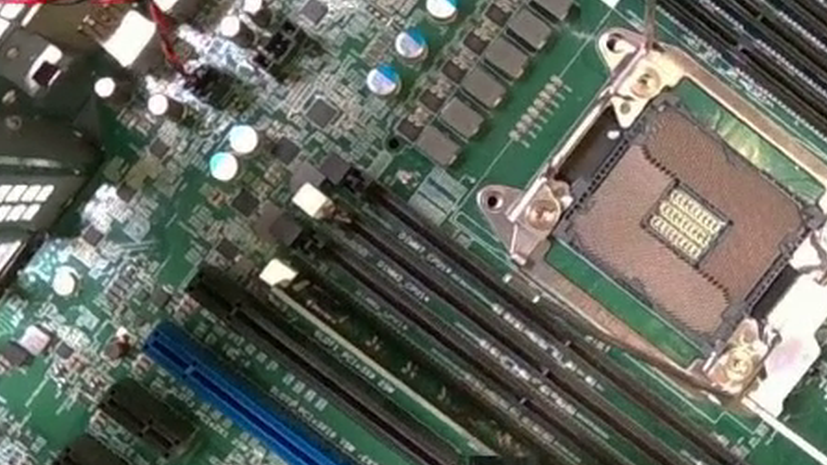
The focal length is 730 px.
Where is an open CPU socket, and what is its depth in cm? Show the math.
Location: (679, 219)
Opposite edges: (607, 331), (772, 116)
Size in pixels = sqrt((772 - 607)^2 + (331 - 116)^2) = 271 px
Physical size ≈ 7.7 cm
Depth = focal length * physical size / size in pixels = 730 * 7.7 / 271 = 20.7 cm
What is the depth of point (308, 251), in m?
0.194
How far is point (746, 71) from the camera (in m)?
0.206
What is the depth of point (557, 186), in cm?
20.5
